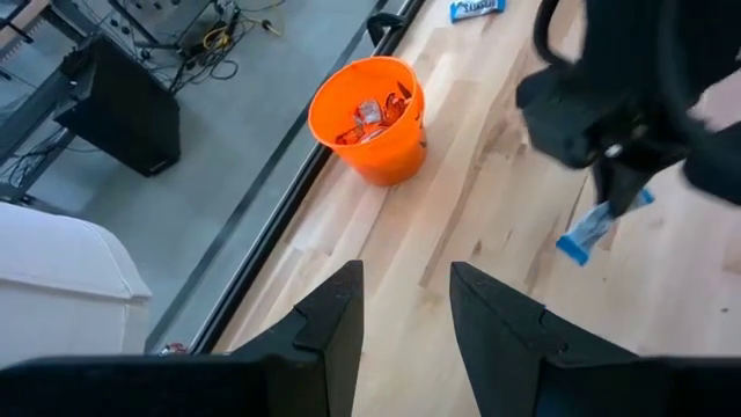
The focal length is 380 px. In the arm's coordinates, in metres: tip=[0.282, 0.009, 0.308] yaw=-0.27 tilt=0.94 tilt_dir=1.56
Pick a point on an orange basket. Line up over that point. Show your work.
Orange basket: at (368, 116)
Going straight down, the gripper lands at: (493, 392)
Offset right in the picture: about -0.104 m
Offset up in the picture: about 0.336 m
Picture right, in the arm's axes = (cos(yaw), sin(yaw)) = (cos(-0.27), sin(-0.27)) = (0.964, -0.267)
Picture up, in the arm's axes = (-sin(yaw), cos(yaw)) = (0.267, 0.964)
Move = offset right * picture right + offset up * picture up = -0.104 * (0.964, -0.267) + 0.336 * (0.267, 0.964) = (-0.011, 0.352) m
Target = tip + move = (0.282, 0.009) + (-0.011, 0.352) = (0.271, 0.361) m
Distance to move = sqrt((-0.011)^2 + 0.352^2) = 0.352 m
Lined up already (within 0.02 m)? 0.352 >= 0.02, so no
